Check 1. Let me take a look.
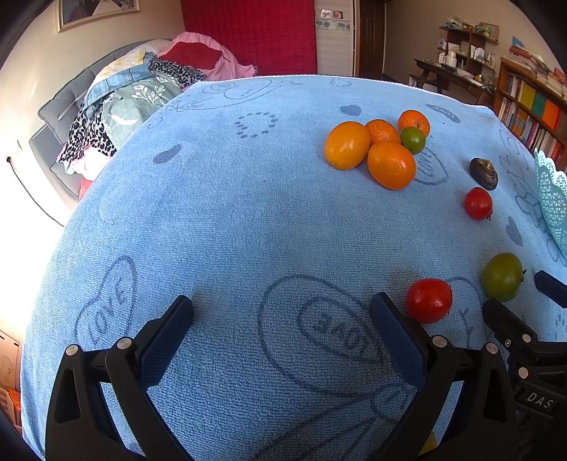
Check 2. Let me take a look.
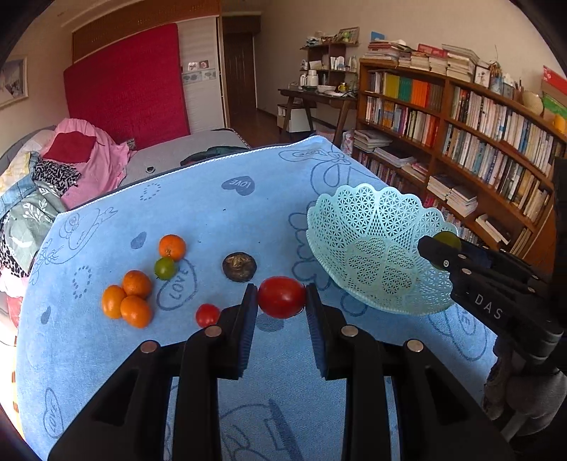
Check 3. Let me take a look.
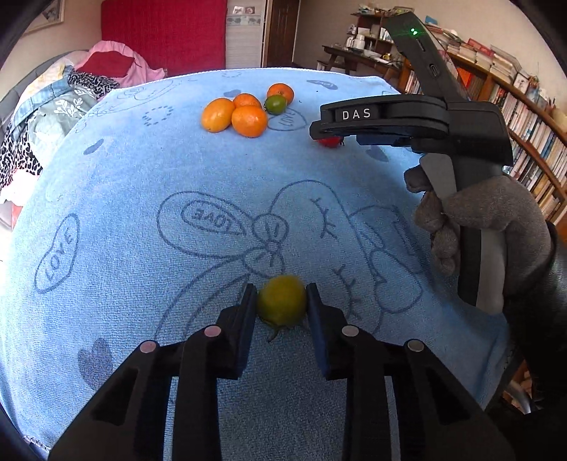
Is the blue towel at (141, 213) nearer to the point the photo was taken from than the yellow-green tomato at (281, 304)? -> No.
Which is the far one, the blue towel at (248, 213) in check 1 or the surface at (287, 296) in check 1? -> blue towel at (248, 213) in check 1
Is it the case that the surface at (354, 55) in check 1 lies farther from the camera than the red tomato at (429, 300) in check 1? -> Yes.
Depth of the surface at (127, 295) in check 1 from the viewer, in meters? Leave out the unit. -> 0.114
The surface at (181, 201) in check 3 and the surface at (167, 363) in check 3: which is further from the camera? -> surface at (181, 201) in check 3
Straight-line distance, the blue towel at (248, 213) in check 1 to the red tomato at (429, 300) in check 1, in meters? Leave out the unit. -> 0.124
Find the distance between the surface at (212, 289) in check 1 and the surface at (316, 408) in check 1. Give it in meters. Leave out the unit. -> 0.085
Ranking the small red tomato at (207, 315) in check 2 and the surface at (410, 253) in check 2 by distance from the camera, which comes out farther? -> surface at (410, 253) in check 2
